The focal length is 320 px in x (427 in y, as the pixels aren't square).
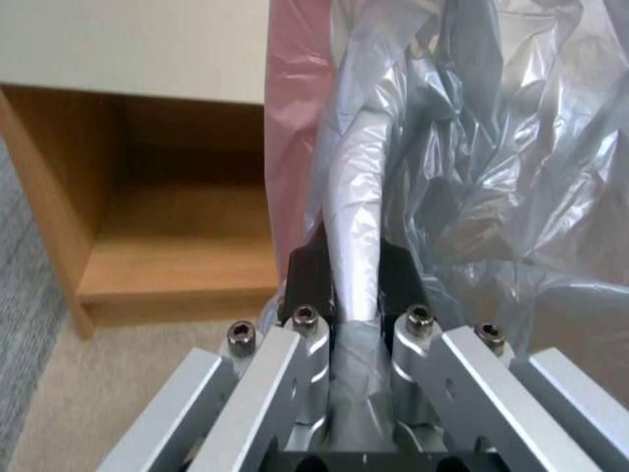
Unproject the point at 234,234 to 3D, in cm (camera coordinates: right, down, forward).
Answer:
(-12.9, -0.2, 51.5)

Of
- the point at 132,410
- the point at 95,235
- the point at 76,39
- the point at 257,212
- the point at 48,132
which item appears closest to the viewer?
the point at 76,39

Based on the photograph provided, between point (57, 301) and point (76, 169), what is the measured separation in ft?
0.567

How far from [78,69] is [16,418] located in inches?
12.76

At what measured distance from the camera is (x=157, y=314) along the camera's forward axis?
0.465m

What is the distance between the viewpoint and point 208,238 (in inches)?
19.76

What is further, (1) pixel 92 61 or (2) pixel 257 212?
(2) pixel 257 212

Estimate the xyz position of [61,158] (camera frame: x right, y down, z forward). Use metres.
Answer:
(-0.294, -0.067, 0.370)

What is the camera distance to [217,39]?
281 millimetres

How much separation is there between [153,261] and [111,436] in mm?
172

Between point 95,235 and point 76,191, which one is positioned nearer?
point 76,191

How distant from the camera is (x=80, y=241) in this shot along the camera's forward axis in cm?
41.7

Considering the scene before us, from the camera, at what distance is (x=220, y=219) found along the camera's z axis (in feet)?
1.742

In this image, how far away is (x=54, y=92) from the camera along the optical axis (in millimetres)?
352

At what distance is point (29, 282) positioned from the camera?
0.484 metres

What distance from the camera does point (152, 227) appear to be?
0.494 meters

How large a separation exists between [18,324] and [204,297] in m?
0.254

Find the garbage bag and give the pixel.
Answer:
[472, 164]
